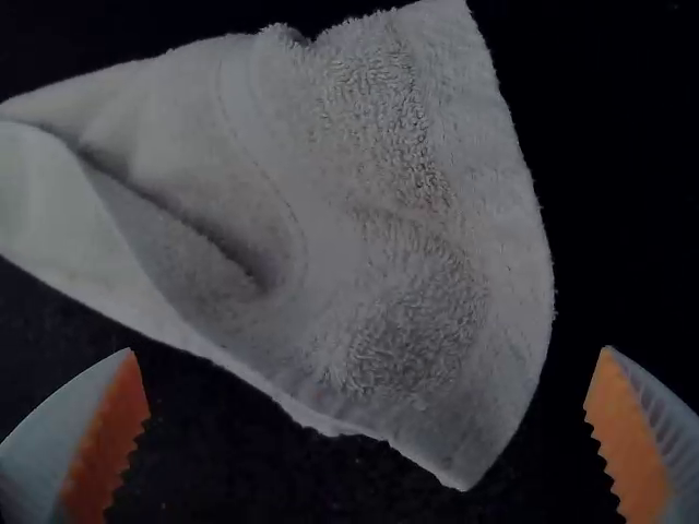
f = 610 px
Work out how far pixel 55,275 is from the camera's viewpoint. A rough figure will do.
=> Around 27 centimeters.
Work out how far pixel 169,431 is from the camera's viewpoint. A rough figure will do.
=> Around 24 centimeters.
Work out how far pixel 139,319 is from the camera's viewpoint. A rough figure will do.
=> Around 23 centimeters.
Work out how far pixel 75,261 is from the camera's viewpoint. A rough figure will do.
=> Around 26 centimeters.
